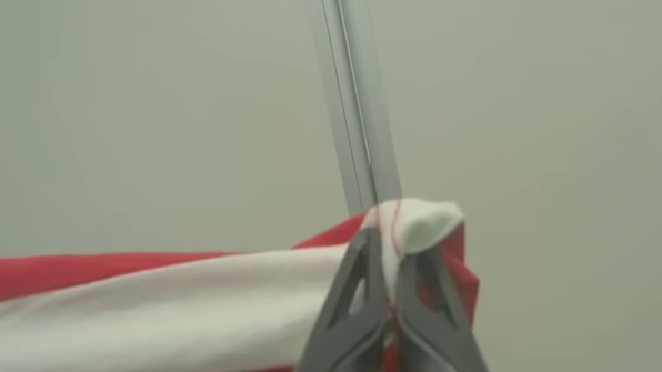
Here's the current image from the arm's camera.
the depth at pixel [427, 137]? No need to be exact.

Roughly 65 centimeters.

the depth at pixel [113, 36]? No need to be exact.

Roughly 77 centimeters.

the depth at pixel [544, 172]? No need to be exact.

Roughly 62 centimeters.

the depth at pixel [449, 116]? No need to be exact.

Roughly 65 centimeters.

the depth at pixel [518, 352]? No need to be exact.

Roughly 63 centimeters.

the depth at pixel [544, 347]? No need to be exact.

Roughly 62 centimeters.

